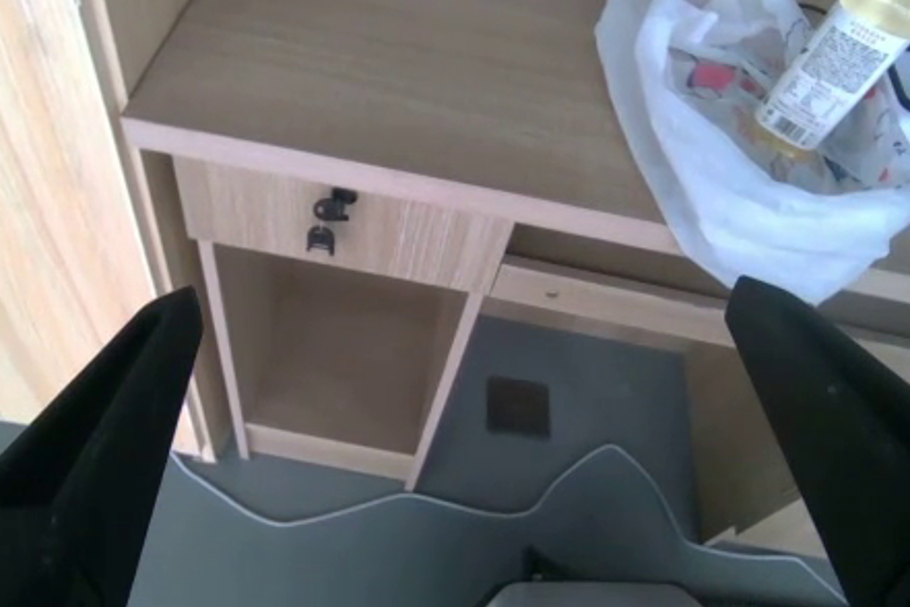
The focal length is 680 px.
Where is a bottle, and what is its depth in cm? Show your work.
Pixel: (878, 19)
Edges: (830, 12), (890, 63)
Size in pixels = sqrt((890 - 830)^2 + (63 - 12)^2) = 79 px
Physical size ≈ 6.0 cm
Depth = focal length * physical size / size in pixels = 680 * 6.0 / 79 = 51.6 cm
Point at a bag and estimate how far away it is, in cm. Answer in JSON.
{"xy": [791, 221], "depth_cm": 46.4}
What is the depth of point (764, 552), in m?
1.14
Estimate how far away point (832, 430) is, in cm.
9.9
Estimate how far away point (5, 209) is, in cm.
61.7
